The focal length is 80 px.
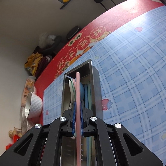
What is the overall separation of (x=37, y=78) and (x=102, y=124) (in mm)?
739

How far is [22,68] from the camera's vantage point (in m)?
0.736

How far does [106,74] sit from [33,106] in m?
0.337

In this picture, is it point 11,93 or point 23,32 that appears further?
point 23,32

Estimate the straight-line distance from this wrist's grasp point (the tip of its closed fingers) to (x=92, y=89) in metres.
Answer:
0.039

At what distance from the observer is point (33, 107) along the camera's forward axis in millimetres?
303

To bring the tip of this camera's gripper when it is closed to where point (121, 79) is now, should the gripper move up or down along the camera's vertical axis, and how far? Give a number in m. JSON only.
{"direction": "up", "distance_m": 0.046}

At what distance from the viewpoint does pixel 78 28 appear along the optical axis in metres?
0.766

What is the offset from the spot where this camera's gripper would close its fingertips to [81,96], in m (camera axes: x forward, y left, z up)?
(0.049, -0.003, 0.010)

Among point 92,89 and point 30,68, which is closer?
point 92,89

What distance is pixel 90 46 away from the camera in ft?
0.833

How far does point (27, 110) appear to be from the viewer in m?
0.365

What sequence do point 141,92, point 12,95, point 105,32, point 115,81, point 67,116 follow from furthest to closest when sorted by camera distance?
1. point 12,95
2. point 105,32
3. point 115,81
4. point 141,92
5. point 67,116

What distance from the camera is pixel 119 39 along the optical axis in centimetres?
17.8

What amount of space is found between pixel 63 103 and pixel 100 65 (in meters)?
0.134

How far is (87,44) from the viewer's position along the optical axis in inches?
10.66

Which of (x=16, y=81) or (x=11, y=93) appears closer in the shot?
(x=11, y=93)

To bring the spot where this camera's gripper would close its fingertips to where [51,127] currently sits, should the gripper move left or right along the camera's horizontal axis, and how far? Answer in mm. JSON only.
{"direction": "left", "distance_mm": 22}

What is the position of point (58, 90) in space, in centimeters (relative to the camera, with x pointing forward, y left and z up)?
(29.3, 9.5, -3.0)

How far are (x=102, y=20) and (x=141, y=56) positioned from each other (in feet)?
0.851

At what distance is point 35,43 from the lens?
0.934 m

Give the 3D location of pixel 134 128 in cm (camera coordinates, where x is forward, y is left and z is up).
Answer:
(9.7, -9.0, -7.6)

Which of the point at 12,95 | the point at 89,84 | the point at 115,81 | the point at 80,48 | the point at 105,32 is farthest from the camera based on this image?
the point at 12,95

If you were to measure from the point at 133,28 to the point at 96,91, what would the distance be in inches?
8.40

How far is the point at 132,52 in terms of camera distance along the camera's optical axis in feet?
0.470

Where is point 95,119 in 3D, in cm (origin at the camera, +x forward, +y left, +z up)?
(7.6, -1.3, -3.9)

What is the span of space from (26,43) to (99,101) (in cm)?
131.6
